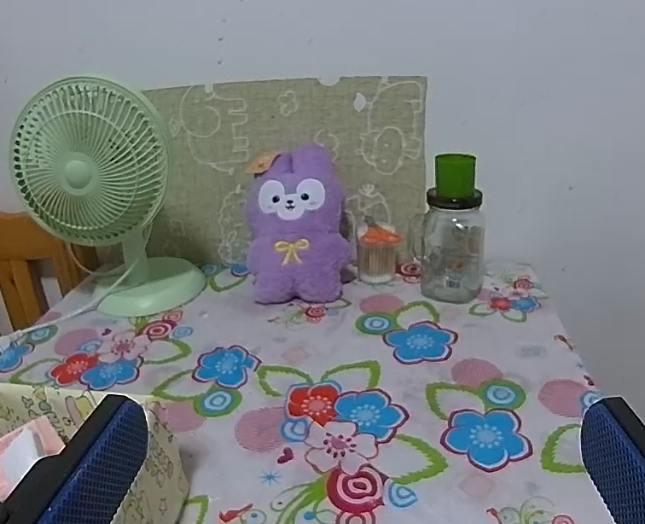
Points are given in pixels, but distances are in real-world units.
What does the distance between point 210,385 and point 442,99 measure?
499 mm

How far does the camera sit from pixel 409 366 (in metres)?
0.55

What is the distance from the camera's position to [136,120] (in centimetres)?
57.0

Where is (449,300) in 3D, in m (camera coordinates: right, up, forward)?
(0.165, -0.051, 0.673)

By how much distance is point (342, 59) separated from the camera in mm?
712

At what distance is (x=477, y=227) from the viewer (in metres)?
0.64

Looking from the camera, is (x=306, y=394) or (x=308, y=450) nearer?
(x=308, y=450)

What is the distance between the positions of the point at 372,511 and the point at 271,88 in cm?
58.9

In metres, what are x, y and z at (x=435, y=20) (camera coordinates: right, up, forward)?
(0.155, 0.341, 0.673)

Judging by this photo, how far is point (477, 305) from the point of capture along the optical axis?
0.66m

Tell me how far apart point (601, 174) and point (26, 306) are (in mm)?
1040

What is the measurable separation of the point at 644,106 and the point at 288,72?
547 mm

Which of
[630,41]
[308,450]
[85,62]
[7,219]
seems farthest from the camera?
[7,219]

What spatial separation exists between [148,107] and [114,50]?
0.26m

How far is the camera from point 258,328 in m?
0.64

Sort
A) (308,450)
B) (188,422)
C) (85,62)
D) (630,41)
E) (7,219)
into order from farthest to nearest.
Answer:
(7,219) > (85,62) > (630,41) > (188,422) > (308,450)

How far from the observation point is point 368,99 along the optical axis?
730mm

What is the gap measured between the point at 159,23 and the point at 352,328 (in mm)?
530

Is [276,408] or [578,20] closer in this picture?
[276,408]

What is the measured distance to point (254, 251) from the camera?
706mm

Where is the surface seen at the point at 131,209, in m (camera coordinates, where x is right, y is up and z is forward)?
(-0.235, 0.063, 0.615)

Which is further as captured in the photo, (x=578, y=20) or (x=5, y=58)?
(x=5, y=58)

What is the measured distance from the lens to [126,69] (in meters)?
0.74
